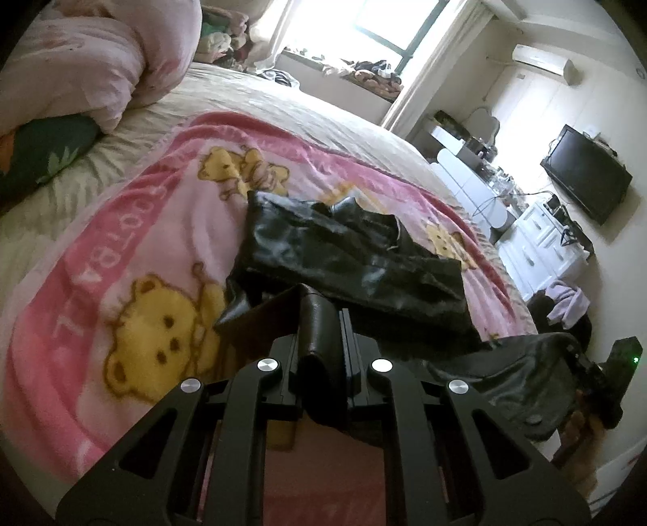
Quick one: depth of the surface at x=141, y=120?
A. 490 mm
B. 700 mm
A. 490 mm
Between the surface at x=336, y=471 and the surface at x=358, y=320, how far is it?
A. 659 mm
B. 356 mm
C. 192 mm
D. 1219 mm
C. 192 mm
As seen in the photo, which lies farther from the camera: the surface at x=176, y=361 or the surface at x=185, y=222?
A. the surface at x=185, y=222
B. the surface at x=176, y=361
A. the surface at x=185, y=222
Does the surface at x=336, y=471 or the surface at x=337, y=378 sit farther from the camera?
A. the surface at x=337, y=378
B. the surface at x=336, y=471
B. the surface at x=336, y=471
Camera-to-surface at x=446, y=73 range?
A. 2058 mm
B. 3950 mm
A. 2058 mm
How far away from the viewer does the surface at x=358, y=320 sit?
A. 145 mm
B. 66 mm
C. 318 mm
C. 318 mm
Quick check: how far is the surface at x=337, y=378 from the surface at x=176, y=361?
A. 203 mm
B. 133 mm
A. 203 mm
